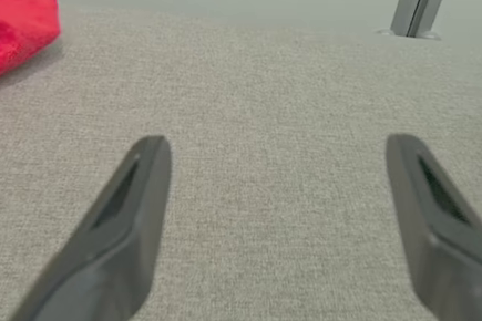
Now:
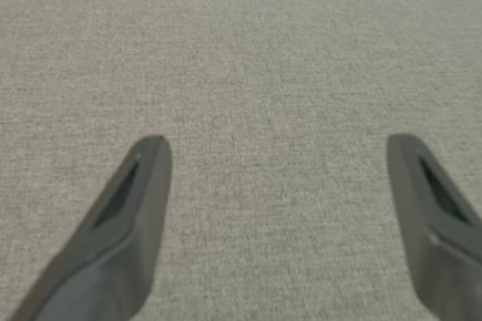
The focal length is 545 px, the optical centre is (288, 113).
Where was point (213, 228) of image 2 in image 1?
[219, 220]
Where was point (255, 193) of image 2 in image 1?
[250, 200]
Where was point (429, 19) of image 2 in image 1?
[401, 82]
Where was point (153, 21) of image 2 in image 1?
[186, 70]
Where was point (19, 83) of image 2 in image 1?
[88, 111]
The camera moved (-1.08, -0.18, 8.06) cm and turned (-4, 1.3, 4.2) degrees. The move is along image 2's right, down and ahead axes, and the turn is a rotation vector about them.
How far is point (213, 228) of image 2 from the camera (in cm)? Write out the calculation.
Same point in image 1: (219, 220)
Lens distortion: small
With the camera's turn undone = (219, 220) rotated by (4, -1.3, -4.2) degrees = (214, 186)
Disparity in y = 186 - 228 = -42 px
Pixels from centre = 186 - 113 = 73 px
Depth = (focal length * move down - pixels from centre * move ahead) / disparity = (545 * (-0.18) - 73 * 8.06) / (-42) = (-98.1 - 588.38) / (-42) = -686.48 / (-42) = 16.3 cm
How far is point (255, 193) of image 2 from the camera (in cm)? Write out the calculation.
Same point in image 1: (250, 200)
Lens distortion: small
With the camera's turn undone = (250, 200) rotated by (4, -1.3, -4.2) degrees = (243, 164)
Disparity in y = 164 - 193 = -29 px
Pixels from centre = 164 - 113 = 51 px
Depth = (focal length * move down - pixels from centre * move ahead) / disparity = (545 * (-0.18) - 51 * 8.06) / (-29) = (-98.1 - 411.06) / (-29) = -509.16 / (-29) = 17.6 cm
